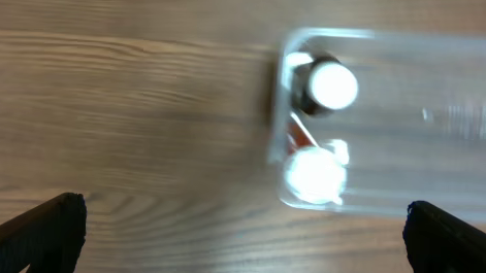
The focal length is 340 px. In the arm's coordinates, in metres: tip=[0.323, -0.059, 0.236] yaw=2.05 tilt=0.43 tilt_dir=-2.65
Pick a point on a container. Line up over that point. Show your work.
Container: at (450, 135)
Going straight down, the gripper lands at: (245, 121)
Gap right in the image: about 0.207 m
Gap up in the image: about -0.013 m
Image right, in the arm's axes = (cos(yaw), sin(yaw)) = (cos(2.05), sin(2.05)) = (-0.461, 0.887)
Image up, in the arm's axes = (-sin(yaw), cos(yaw)) = (-0.887, -0.461)
Move = gap right * image right + gap up * image up = 0.207 * (-0.461, 0.887) + (-0.013) * (-0.887, -0.461) = (-0.084, 0.190) m
New position = tip + move = (0.323, -0.059) + (-0.084, 0.190) = (0.239, 0.131) m
Length of the move = sqrt((-0.084)^2 + 0.190^2) = 0.208 m
Already lined up (within 0.02 m)? 0.208 >= 0.02, so no
